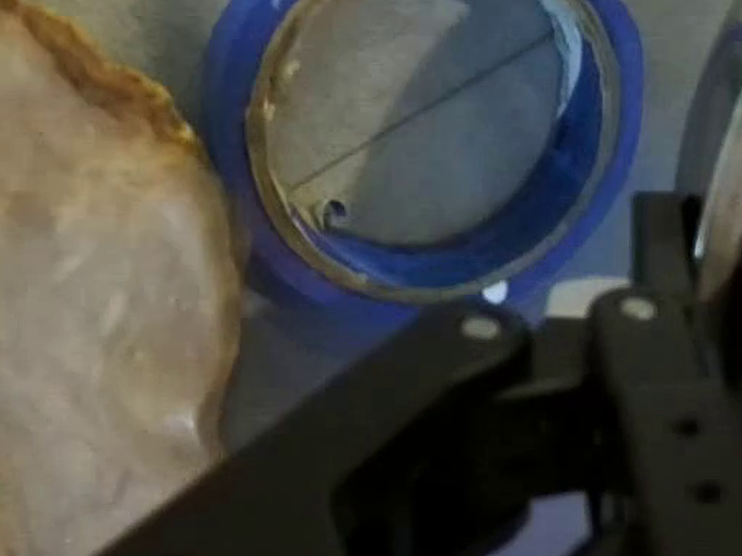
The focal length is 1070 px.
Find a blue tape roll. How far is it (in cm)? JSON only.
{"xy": [542, 225], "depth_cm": 25.5}
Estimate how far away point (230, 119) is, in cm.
21.3
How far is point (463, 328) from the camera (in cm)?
12.1
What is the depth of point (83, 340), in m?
0.213
